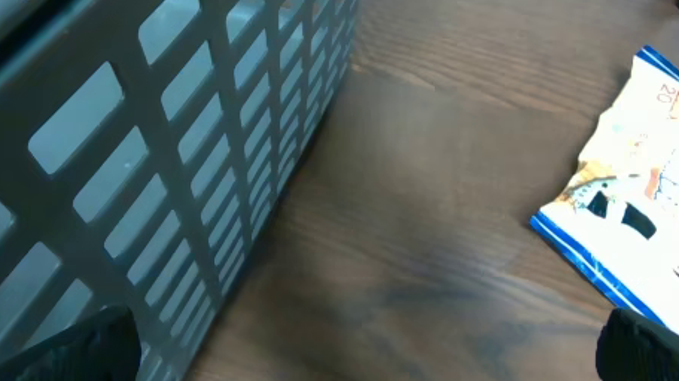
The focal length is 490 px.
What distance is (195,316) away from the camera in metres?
0.243

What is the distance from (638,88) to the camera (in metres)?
0.398

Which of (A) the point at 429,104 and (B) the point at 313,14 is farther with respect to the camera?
(A) the point at 429,104

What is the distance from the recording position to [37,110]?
0.090 meters

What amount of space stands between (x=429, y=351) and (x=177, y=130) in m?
0.227

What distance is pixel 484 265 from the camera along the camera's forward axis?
13.35 inches

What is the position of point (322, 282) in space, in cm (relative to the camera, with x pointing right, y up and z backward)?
(-1.1, -6.1, -33.1)

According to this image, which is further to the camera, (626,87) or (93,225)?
(626,87)

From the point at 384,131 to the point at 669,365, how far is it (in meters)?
0.334

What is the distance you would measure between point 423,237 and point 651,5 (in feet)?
1.298

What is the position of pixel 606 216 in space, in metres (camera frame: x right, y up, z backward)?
(0.188, -0.018, -0.330)

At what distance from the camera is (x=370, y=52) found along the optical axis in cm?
44.7

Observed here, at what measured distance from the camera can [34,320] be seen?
121 millimetres

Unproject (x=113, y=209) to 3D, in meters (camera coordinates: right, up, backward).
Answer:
(-0.060, -0.005, -0.133)

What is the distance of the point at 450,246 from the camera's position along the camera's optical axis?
1.135 feet

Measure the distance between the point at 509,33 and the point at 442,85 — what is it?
0.349ft

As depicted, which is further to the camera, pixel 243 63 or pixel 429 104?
pixel 429 104

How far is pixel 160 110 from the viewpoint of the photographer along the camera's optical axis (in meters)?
0.135

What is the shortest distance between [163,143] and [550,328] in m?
0.279

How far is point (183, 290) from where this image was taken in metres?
0.213

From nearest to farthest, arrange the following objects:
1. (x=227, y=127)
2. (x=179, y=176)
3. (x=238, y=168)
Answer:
(x=179, y=176)
(x=227, y=127)
(x=238, y=168)

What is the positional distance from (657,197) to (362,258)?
21.7 cm

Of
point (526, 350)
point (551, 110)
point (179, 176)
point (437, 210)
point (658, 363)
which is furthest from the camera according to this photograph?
point (551, 110)
